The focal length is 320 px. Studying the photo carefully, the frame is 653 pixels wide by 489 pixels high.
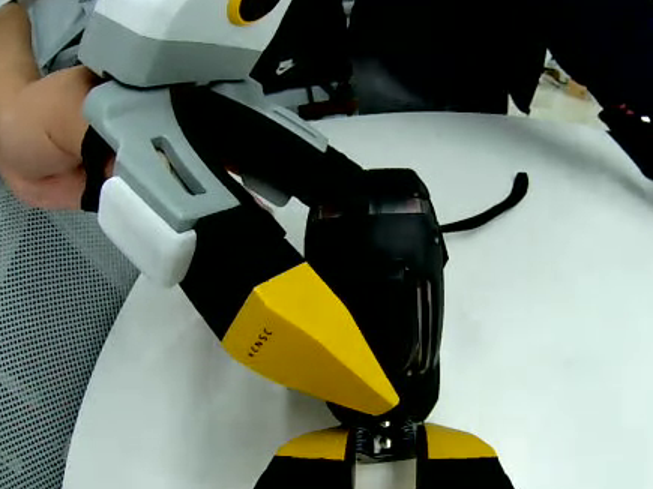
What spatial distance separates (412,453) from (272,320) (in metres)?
0.082

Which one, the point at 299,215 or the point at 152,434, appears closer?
the point at 152,434

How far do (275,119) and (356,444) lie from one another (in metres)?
0.146

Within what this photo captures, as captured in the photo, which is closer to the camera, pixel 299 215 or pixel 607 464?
pixel 607 464

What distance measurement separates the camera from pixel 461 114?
0.406m

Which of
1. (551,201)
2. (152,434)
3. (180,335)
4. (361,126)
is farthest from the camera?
(361,126)

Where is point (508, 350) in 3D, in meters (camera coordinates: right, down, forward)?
(0.092, 0.055, 0.138)

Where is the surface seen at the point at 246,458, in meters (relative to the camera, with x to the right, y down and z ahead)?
(-0.043, 0.099, 0.124)

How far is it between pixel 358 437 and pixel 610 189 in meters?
0.326

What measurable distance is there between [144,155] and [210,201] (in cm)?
2.5

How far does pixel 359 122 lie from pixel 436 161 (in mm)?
162

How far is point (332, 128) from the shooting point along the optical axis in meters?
0.416

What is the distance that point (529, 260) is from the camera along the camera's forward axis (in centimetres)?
17.8

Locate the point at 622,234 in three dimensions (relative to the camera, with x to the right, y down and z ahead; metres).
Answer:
(0.239, -0.014, 0.177)

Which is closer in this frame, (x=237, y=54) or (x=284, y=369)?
(x=284, y=369)

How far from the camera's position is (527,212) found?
217 millimetres

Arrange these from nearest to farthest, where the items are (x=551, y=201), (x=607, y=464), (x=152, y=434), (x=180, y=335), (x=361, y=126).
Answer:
(x=607, y=464) → (x=152, y=434) → (x=180, y=335) → (x=551, y=201) → (x=361, y=126)

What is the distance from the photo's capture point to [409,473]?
4.22 inches

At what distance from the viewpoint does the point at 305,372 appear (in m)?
0.079

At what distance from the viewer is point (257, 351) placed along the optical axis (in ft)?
0.258

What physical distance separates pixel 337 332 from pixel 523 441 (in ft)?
0.351

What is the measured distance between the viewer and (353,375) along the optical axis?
0.255ft

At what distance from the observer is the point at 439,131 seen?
1.188ft
